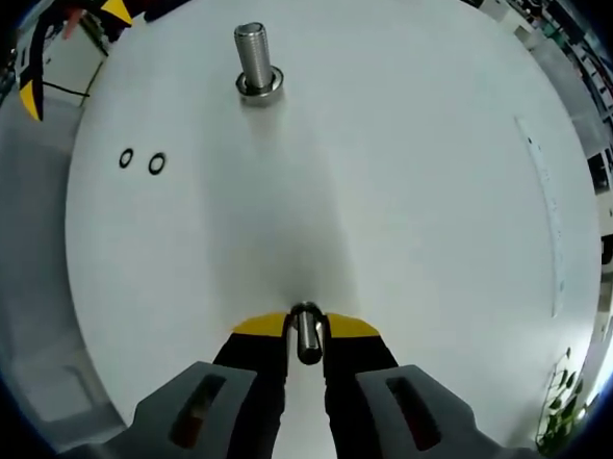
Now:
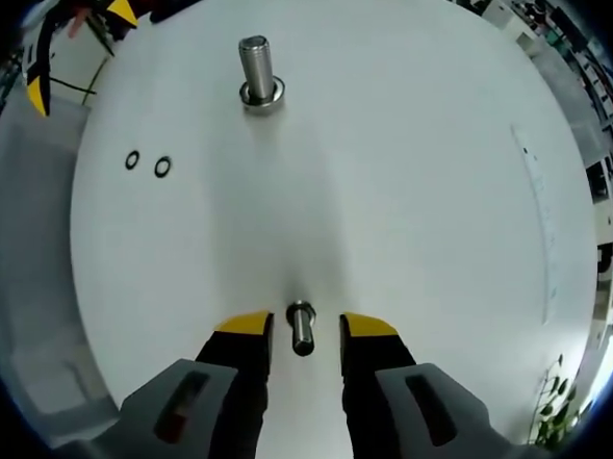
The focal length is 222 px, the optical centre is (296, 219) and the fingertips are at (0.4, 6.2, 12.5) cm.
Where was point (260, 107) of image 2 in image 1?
[258, 97]
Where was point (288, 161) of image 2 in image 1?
[288, 154]
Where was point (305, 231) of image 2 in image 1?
[306, 228]
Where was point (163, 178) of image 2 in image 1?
[158, 175]
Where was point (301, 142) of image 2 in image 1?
[301, 133]
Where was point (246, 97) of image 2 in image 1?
[243, 87]
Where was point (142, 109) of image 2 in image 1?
[136, 107]
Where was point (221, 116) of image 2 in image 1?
[217, 110]
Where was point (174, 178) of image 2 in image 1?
[169, 175]
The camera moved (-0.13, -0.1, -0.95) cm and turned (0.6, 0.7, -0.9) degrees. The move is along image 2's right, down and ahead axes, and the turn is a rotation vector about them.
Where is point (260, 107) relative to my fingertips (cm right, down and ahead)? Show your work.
Match in image 1: (258, 97)
Lens distortion: too large to triangulate
Depth by eye ~ 15.0 cm
Right of the camera ~ -2.7 cm
Down from the camera ~ -8.4 cm
Offset = (right, down, depth) - fingertips = (-2.7, -8.4, 15.0) - (0.4, 6.2, 12.5) = (-3.1, -14.6, 2.5) cm
Between the fingers? no
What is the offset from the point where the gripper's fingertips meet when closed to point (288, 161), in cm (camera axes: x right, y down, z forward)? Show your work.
Match in image 1: (288, 154)
Lens distortion: small
Corrected for the turn = (288, 154) rotated by (-0.6, -0.7, 0.9) degrees = (286, 156)
Disparity in y = 156 - 161 = -5 px, too small to triangulate
Depth by eye ~ 15.7 cm
Right of the camera = (x - centre x) * depth / focal length = (288 - 296) * 15.7 / 222 = -0.6 cm
Down from the camera = (y - centre y) * depth / focal length = (161 - 219) * 15.7 / 222 = -4.1 cm
Offset = (right, down, depth) - fingertips = (-0.6, -4.1, 15.7) - (0.4, 6.2, 12.5) = (-1.0, -10.3, 3.2) cm
Between the fingers? no
